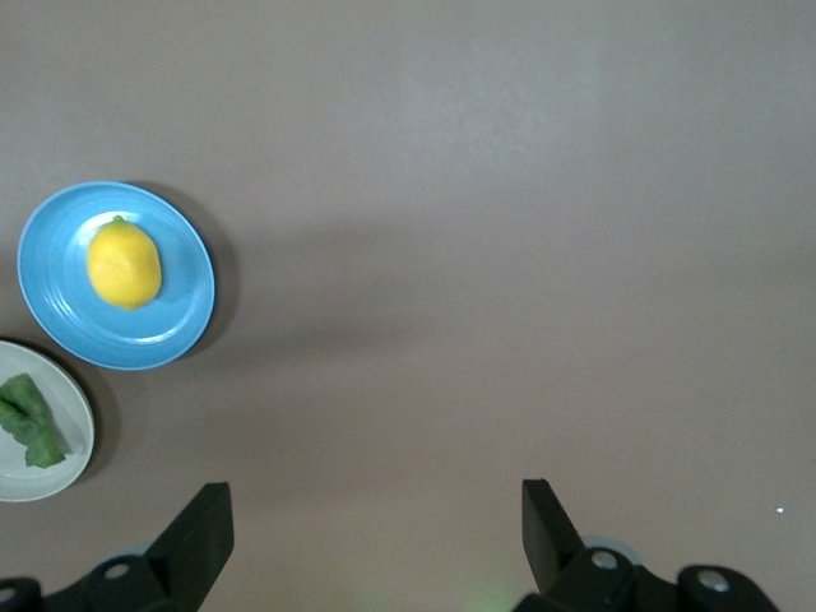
Poking the blue plate at pixel (143, 338) so it moves toward the image's vertical centre line: right or left side? -> left
If a robot planned a grasp for the lemon assuming it was the size of the blue plate at pixel (143, 338), would it overestimate or underestimate the object's width? -> overestimate
If a slot were cut just big enough for the lemon to pass through lying flat, could the blue plate at pixel (143, 338) also pass through it? -> no
